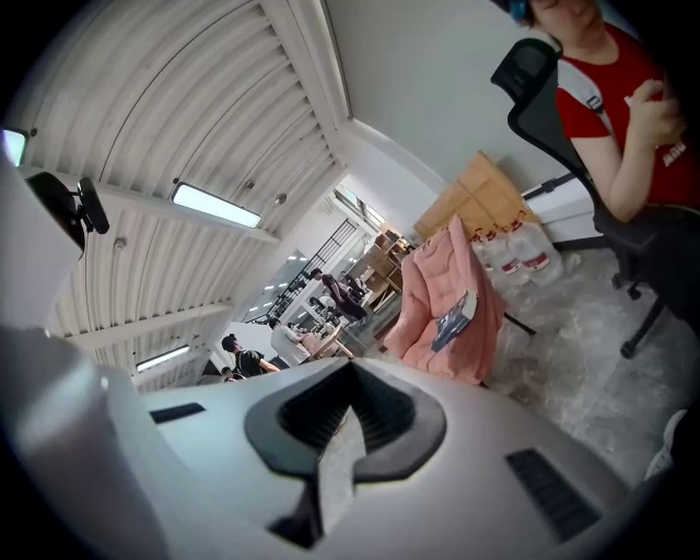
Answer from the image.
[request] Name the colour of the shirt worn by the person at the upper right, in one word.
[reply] Red
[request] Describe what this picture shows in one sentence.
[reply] A tilted fisheye view of an indoor workspace with a pink armchair, a person in a red shirt by a black office chair, large clear bottles, and several people working in the background.
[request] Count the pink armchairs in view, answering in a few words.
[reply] One pink armchair
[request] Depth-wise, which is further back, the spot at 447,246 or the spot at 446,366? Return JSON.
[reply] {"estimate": "spot at 447,246"}
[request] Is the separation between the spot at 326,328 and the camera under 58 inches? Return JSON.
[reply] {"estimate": false}
